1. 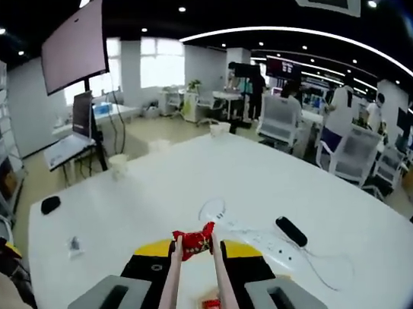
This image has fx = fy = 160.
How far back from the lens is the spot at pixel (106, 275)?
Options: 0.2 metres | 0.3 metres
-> 0.2 metres
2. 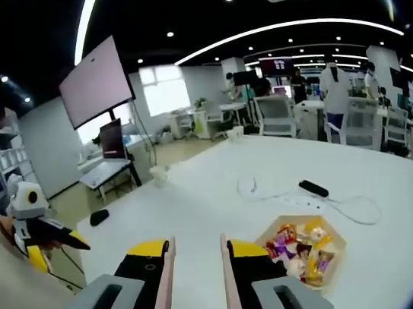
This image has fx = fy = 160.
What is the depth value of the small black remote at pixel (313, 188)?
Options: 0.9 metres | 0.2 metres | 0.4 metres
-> 0.4 metres
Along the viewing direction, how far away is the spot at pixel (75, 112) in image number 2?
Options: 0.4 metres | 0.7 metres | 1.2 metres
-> 0.7 metres
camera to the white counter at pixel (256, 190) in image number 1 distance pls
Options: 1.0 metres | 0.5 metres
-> 0.5 metres
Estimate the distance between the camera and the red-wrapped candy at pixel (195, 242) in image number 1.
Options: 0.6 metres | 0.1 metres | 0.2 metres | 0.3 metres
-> 0.1 metres
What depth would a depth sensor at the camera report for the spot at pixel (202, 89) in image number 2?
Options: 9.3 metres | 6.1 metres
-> 6.1 metres
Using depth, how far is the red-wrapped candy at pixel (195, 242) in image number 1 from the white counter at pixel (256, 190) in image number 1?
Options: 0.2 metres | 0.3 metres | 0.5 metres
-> 0.5 metres
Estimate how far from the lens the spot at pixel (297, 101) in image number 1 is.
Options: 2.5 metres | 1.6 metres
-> 1.6 metres
